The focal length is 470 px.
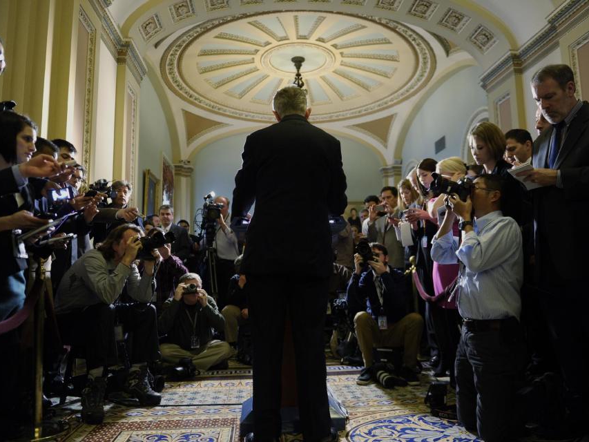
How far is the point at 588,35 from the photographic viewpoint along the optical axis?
506cm

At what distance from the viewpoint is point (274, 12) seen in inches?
315

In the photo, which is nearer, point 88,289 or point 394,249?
point 88,289

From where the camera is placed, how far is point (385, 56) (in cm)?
968

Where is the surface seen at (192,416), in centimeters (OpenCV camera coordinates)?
(-54, 105, 252)

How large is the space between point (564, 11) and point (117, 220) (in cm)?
531

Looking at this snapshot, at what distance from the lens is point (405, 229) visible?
399 cm

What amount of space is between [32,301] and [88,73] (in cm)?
342

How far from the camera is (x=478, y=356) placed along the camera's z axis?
2013mm

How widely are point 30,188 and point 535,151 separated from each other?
7.99 feet

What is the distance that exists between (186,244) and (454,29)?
5025 mm

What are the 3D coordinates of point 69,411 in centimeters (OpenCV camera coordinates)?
(-124, 105, 260)

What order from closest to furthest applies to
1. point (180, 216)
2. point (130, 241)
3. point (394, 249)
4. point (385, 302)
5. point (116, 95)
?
point (130, 241) → point (385, 302) → point (394, 249) → point (116, 95) → point (180, 216)

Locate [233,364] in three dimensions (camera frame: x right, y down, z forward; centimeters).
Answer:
(-55, 129, 423)

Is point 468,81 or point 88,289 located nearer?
point 88,289

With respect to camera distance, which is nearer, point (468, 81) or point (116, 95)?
point (116, 95)

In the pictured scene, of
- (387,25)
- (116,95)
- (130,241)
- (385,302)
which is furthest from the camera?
(387,25)

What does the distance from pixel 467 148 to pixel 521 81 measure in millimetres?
2616

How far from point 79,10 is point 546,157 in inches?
168

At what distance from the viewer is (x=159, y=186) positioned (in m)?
9.97

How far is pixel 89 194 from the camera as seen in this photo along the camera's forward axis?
8.70ft

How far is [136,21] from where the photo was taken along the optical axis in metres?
5.97

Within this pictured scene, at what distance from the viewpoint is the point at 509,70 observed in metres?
6.50
